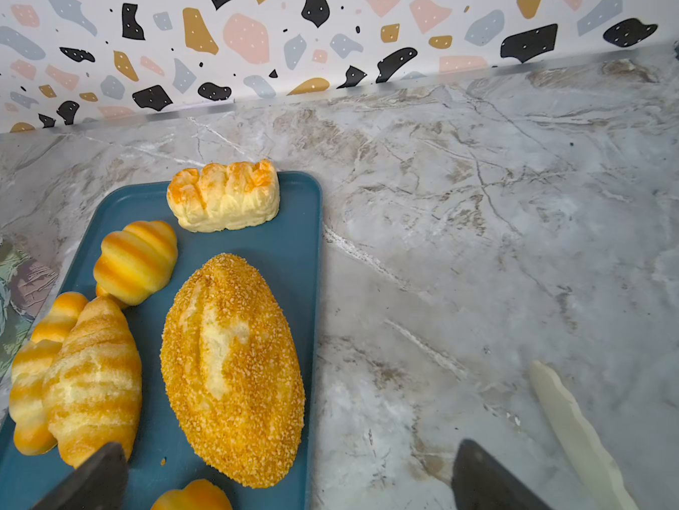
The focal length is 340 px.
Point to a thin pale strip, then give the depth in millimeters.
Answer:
(582,446), 214 millimeters

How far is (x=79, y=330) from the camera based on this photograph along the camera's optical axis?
24.4cm

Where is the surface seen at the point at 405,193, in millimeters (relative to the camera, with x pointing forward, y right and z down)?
(350, 62, -56)

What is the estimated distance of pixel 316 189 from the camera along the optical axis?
351mm

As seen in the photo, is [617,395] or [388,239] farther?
[388,239]

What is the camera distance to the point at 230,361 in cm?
21.5

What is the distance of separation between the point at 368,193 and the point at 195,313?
0.21 metres

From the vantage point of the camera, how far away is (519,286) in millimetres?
294

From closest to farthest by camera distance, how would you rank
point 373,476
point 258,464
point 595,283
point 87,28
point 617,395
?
point 258,464, point 373,476, point 617,395, point 595,283, point 87,28

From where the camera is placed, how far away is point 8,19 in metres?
0.37

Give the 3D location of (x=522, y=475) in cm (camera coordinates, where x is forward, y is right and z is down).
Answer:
(23.2, 11.5, 13.2)

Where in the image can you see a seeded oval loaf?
[232, 368]

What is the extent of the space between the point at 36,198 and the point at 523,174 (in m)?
0.58

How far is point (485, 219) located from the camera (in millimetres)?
327

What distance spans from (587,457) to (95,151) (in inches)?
22.96

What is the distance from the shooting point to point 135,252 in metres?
0.28

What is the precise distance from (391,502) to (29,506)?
0.28 meters

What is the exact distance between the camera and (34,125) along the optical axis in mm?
496

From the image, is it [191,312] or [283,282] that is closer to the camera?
[191,312]
